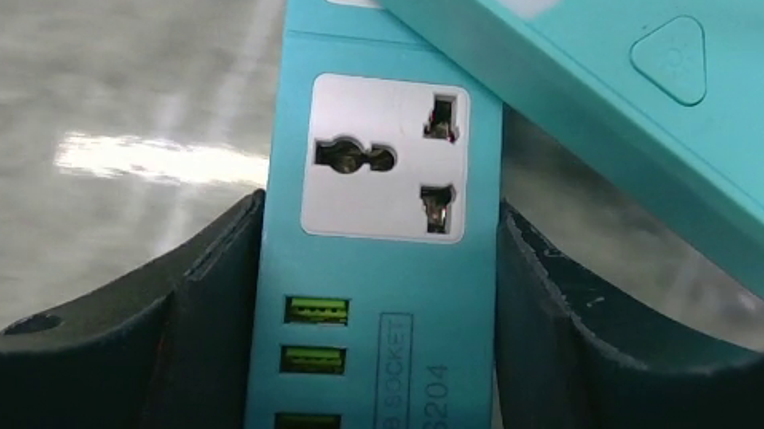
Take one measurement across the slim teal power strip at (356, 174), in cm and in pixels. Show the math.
Actual span: about 4.7 cm
Endpoints: (271, 166), (498, 188)
Span in the image = sqrt((498 - 271)^2 + (188 - 166)^2) = 228 px
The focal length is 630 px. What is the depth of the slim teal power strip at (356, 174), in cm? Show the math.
Distance = focal length * actual span / span in the image = 630 * 4.7 / 228 = 13.0 cm
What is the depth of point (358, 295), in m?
0.122
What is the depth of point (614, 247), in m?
0.163
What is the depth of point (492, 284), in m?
0.126
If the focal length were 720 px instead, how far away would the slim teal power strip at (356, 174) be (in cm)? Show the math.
Distance = focal length * actual span / span in the image = 720 * 4.7 / 228 = 14.8 cm
